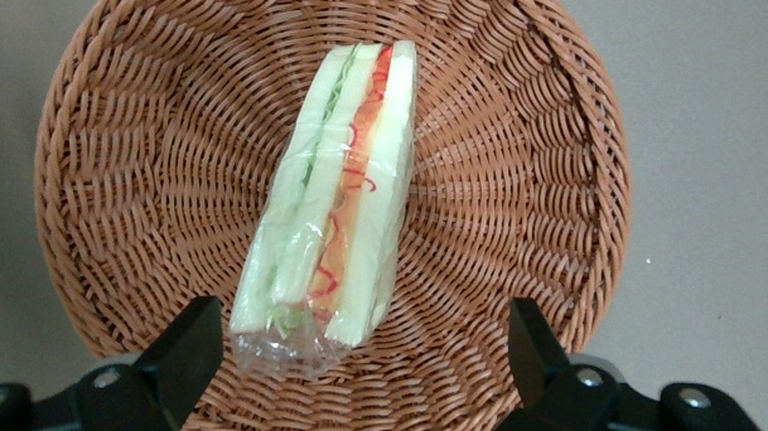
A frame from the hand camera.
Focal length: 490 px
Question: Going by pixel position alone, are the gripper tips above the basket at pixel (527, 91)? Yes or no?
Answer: No

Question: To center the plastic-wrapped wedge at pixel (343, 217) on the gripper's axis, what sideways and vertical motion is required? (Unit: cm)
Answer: 1.2 centimetres left; 2.1 centimetres up

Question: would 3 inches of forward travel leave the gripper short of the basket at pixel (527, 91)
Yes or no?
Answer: Yes

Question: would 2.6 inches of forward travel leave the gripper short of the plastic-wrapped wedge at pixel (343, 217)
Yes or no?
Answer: No

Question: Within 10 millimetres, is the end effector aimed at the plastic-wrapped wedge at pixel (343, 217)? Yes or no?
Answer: No

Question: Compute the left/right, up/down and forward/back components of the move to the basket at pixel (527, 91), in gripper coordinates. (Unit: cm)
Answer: 7.8 centimetres right; 6.5 centimetres up; 11.0 centimetres forward

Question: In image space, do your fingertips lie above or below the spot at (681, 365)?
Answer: Above

